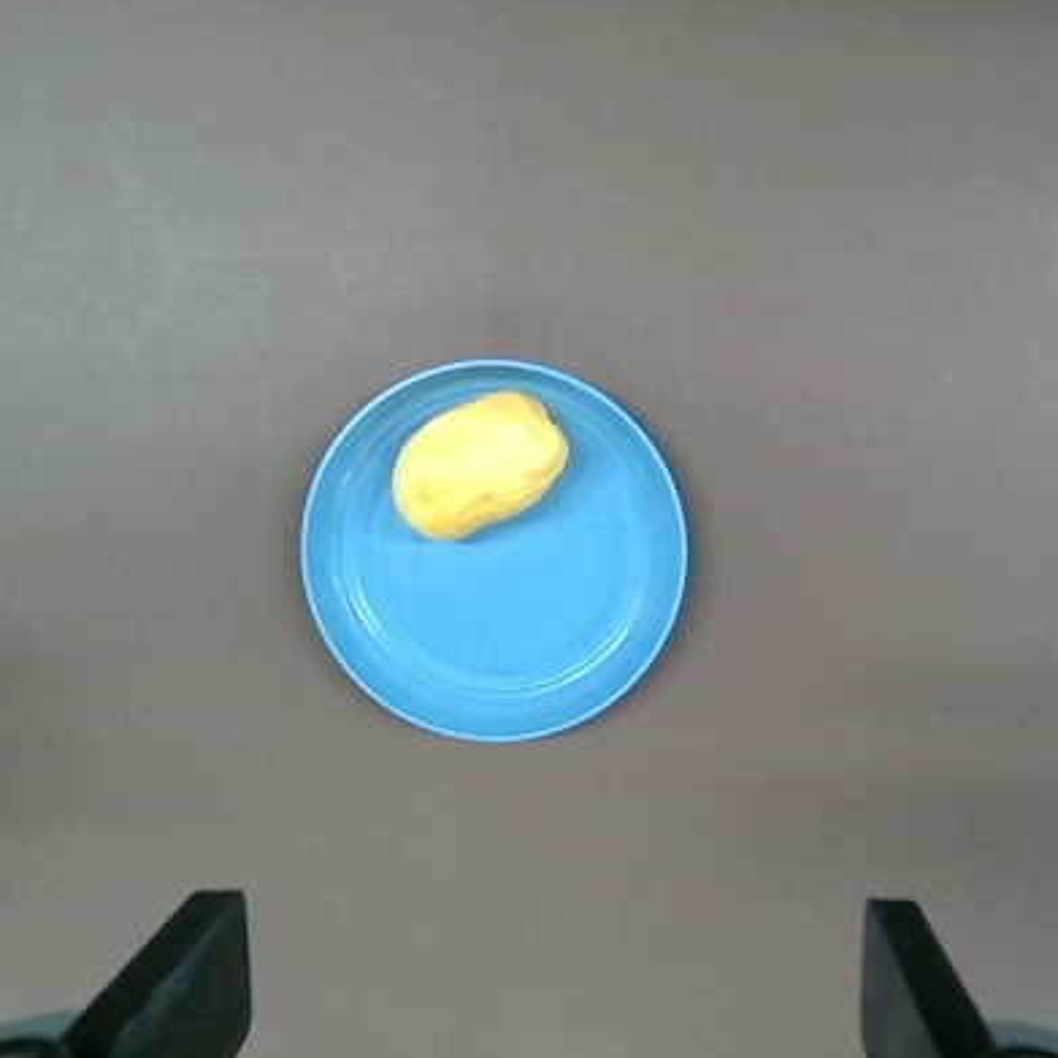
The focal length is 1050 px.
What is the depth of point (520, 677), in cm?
56.3
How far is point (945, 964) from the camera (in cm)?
12.9
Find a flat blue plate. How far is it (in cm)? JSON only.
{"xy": [545, 645], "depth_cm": 56.2}
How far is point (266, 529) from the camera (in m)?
0.560
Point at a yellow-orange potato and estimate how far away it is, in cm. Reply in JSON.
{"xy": [480, 464], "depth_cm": 51.0}
